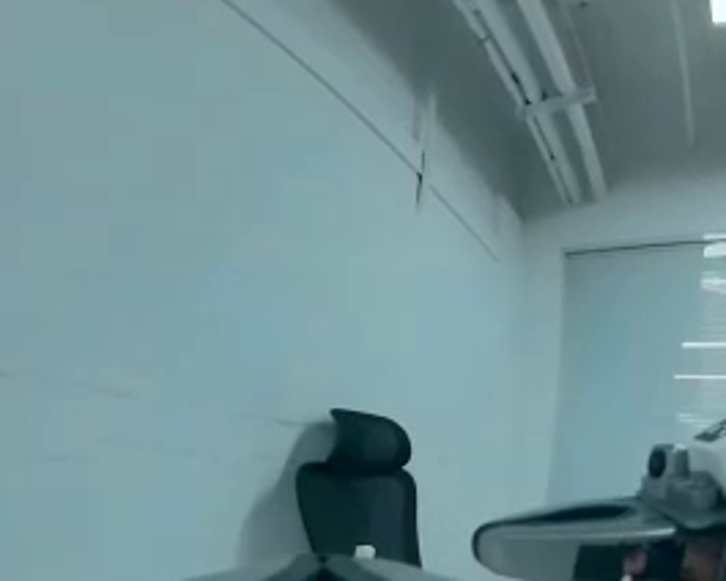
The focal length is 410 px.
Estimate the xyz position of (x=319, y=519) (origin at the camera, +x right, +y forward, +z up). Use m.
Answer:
(-0.100, 0.894, -0.551)

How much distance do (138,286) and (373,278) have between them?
812 millimetres

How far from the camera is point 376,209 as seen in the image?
148.0 cm

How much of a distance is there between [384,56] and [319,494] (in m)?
1.706

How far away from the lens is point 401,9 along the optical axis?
1920 mm

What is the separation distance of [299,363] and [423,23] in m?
1.979

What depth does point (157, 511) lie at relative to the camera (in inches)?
28.49

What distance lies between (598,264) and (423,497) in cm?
188.8

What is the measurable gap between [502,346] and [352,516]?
1620 millimetres

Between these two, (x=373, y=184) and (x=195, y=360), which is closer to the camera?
(x=195, y=360)

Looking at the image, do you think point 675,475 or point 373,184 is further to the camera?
point 373,184

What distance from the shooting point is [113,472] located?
669 millimetres

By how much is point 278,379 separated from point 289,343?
0.338 ft

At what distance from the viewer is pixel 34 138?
2.086 ft

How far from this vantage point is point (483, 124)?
8.311ft

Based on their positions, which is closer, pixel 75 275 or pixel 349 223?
pixel 75 275

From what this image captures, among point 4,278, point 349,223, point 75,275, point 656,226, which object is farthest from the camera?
point 656,226

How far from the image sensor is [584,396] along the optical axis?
88.91 inches

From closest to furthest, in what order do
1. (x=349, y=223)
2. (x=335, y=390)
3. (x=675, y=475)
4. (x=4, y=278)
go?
(x=675, y=475), (x=4, y=278), (x=335, y=390), (x=349, y=223)

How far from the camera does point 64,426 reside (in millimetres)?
615

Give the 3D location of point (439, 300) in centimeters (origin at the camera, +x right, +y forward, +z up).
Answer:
(33.1, 178.1, -3.8)

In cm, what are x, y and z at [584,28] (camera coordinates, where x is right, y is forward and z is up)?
(146.7, 243.0, 175.3)

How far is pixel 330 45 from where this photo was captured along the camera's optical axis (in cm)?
140.2
